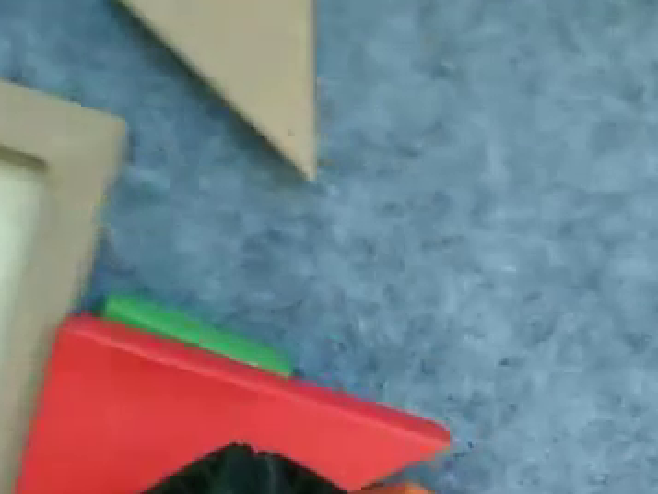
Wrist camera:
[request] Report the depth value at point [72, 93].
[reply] 6 in.
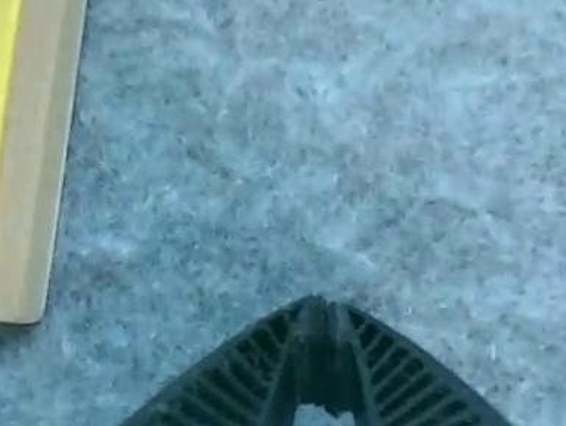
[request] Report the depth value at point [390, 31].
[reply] 6 in.
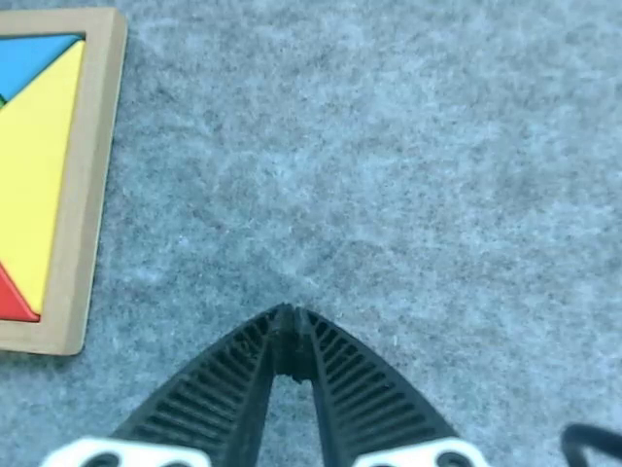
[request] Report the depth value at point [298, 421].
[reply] 5 in.
